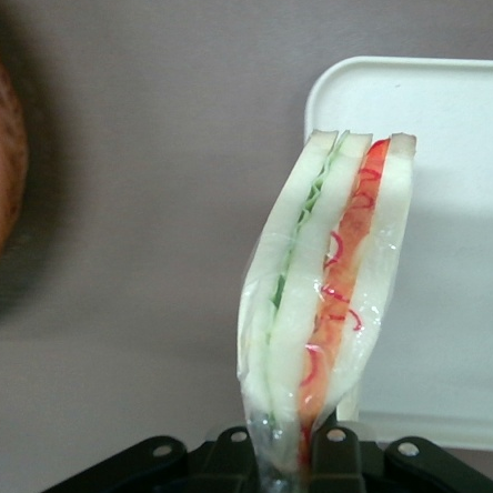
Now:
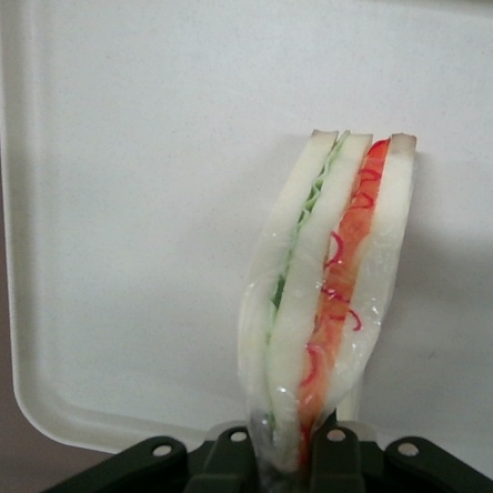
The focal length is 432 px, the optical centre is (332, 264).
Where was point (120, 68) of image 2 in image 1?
hidden
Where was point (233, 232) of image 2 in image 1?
[477, 263]
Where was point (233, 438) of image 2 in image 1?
on the gripper
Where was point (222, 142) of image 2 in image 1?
[471, 197]
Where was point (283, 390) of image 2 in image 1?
moved
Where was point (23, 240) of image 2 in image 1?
hidden
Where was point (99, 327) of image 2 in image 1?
hidden
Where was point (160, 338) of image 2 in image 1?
[413, 348]
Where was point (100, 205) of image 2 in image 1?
hidden
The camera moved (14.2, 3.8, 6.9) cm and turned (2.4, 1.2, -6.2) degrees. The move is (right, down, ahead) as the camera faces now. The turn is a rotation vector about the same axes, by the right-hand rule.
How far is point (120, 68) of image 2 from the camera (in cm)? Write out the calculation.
Same point in image 1: hidden, so can't triangulate
Estimated depth ≈ 20.8 cm
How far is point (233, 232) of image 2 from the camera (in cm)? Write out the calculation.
Same point in image 1: (477, 263)
Lens distortion: small
With the camera's turn undone = (477, 263) rotated by (-2.4, -1.2, 6.2) degrees = (466, 296)
Shift in x = 466 − 233 = 233 px
Pixels from centre = 466 − 332 = 134 px
Depth = (focal length × move right − pixels from centre × move ahead) ÷ shift = (432 × 14.2 − 134 × 6.9) ÷ 233 = (6134.4 − 924.6) ÷ 233 = 5209.8 ÷ 233 = 22.4 cm
